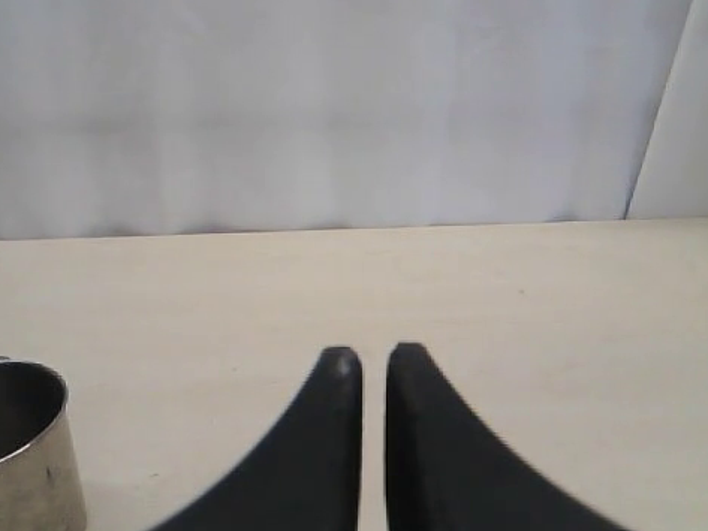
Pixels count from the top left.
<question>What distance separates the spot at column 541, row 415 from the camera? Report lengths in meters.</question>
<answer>0.465 meters</answer>
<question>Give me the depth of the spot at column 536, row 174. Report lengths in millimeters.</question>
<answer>709 millimeters</answer>
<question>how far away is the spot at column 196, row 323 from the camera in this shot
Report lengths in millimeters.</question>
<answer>562 millimeters</answer>
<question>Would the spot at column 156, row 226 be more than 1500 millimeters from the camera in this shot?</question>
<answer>no</answer>
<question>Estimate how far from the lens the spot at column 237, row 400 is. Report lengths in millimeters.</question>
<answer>479 millimeters</answer>
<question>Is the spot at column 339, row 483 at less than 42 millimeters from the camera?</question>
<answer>no</answer>
